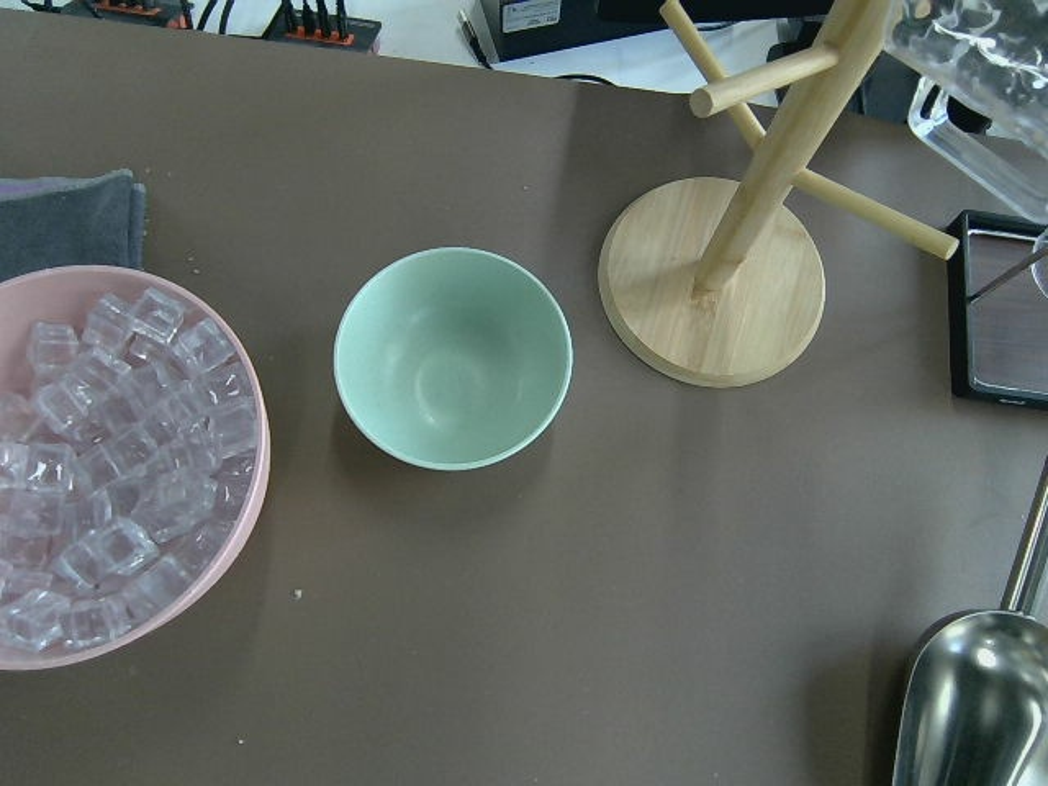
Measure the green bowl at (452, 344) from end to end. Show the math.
Physical span ~ 13.3 cm
Endpoints: (334, 358), (572, 358)
Span in pixels = 572 - 334 = 238 px
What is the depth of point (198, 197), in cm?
51.7
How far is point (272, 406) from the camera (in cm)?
47.4
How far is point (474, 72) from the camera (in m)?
0.56
